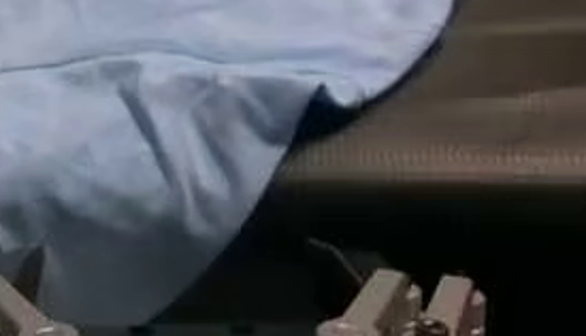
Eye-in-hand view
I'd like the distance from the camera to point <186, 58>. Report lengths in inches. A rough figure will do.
The camera is 10 in from point <186, 58>.

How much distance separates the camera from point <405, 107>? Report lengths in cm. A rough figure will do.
26 cm.

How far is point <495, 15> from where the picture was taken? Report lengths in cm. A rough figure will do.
That's 29 cm.

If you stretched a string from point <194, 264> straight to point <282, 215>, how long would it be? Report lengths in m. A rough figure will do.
It's about 0.03 m.

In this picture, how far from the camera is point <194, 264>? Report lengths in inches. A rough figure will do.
That's 9 in.

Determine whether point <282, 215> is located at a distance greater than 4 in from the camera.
Yes

